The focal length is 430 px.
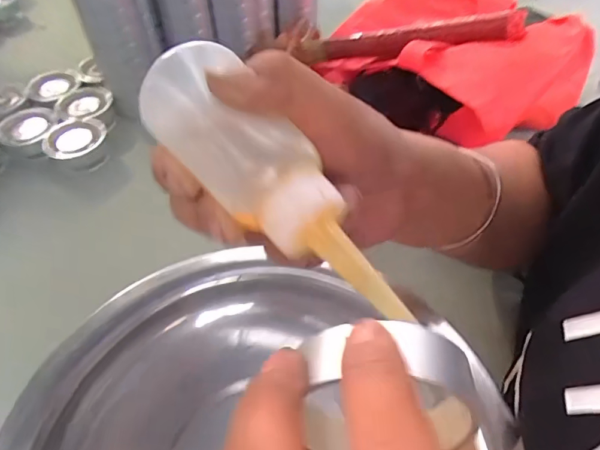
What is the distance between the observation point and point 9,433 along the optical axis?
257 millimetres

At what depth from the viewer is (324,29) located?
2.460 ft

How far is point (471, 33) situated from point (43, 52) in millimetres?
650

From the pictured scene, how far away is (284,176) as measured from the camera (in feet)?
0.503

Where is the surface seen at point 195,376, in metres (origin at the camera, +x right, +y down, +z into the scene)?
(-0.074, 0.107, 0.302)

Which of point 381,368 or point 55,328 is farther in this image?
point 55,328

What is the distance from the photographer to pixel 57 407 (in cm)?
27.0

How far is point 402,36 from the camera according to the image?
0.512m

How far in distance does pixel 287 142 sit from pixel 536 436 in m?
0.218

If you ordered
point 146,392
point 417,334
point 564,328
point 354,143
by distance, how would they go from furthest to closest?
point 146,392
point 564,328
point 354,143
point 417,334

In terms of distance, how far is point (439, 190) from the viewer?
0.240 meters

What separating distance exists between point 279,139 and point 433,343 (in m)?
0.088

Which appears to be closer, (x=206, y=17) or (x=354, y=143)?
(x=354, y=143)

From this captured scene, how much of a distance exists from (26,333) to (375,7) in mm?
628

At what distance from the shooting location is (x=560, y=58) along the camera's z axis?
1.446 ft

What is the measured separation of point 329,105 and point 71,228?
436 mm

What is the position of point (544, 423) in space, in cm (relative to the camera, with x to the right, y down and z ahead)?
(13.3, 10.8, 23.3)

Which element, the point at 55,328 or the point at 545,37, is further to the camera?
the point at 55,328

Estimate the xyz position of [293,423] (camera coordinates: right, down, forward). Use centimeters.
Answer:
(-0.2, 5.2, 11.3)

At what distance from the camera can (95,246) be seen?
20.72 inches

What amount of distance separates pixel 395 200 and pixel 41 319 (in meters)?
0.509

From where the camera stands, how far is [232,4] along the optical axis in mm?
530

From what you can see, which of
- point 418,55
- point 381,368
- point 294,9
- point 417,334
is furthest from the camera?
point 294,9
